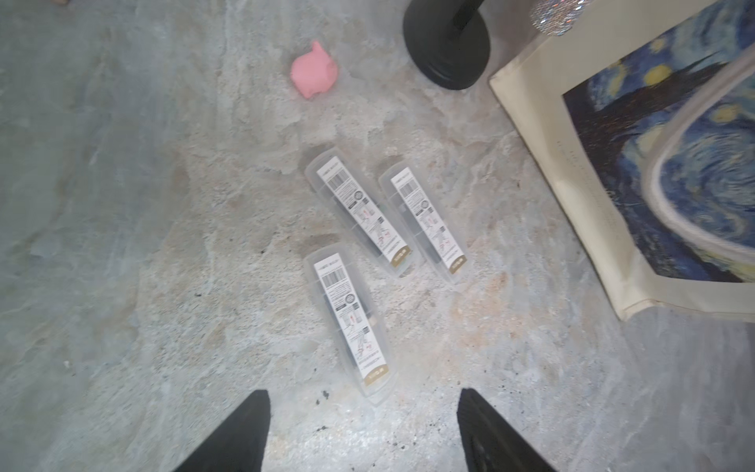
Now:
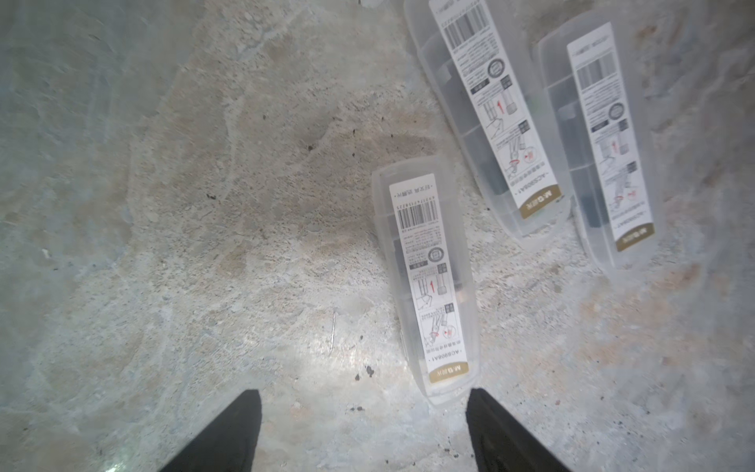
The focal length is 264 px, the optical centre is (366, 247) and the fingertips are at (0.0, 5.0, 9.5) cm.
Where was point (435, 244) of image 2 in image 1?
[348, 292]
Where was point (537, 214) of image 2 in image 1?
[402, 263]
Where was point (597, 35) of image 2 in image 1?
[404, 173]
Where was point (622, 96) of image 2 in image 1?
[425, 197]
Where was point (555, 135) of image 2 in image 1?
[400, 220]
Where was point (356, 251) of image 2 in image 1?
[301, 310]
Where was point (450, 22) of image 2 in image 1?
[330, 179]
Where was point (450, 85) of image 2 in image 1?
[337, 206]
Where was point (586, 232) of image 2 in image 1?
[434, 267]
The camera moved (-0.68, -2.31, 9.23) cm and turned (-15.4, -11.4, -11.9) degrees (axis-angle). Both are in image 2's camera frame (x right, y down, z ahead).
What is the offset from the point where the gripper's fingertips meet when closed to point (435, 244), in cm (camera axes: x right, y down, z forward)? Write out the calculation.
Match in image 1: (348, 292)
Lens distortion: small
With the camera's turn undone = (348, 292) rotated by (15.4, 11.4, 11.9) degrees = (399, 222)
Shift in x = 399 - 435 = -36 px
Pixels from centre = 399 - 366 = 33 px
Depth = (focal length * move right - pixels from centre * move ahead) / shift = (264 * (-0.68) - 33 * 9.23) / (-36) = (-179.52 - 304.59) / (-36) = -484.11 / (-36) = 13.4 cm
Right of the camera = (x - centre x) * depth / focal length = (435 - 366) * 13.4 / 264 = 3.5 cm
Down from the camera = (y - centre y) * depth / focal length = (244 - 247) * 13.4 / 264 = -0.2 cm
From the fingertips = (right, down, depth) - fingertips = (3.5, -0.2, 13.4) - (0.0, 5.0, 9.5) = (3.5, -5.2, 3.9) cm
If I closed now, would that point be between the fingertips? no
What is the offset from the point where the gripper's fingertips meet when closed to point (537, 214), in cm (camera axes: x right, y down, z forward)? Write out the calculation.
Match in image 1: (402, 263)
Lens distortion: small
With the camera's turn undone = (402, 263) rotated by (15.4, 11.4, 11.9) degrees = (462, 204)
Shift in x = 462 - 537 = -75 px
Pixels from centre = 462 - 366 = 96 px
Depth = (focal length * move right - pixels from centre * move ahead) / shift = (264 * (-0.68) - 96 * 9.23) / (-75) = (-179.52 - 886.08) / (-75) = -1065.6 / (-75) = 14.2 cm
Right of the camera = (x - centre x) * depth / focal length = (537 - 366) * 14.2 / 264 = 9.2 cm
Down from the camera = (y - centre y) * depth / focal length = (214 - 247) * 14.2 / 264 = -1.8 cm
From the fingertips = (right, down, depth) - fingertips = (9.2, -1.8, 14.2) - (0.0, 5.0, 9.5) = (9.2, -6.8, 4.7) cm
If I closed now, would that point be between the fingertips? no
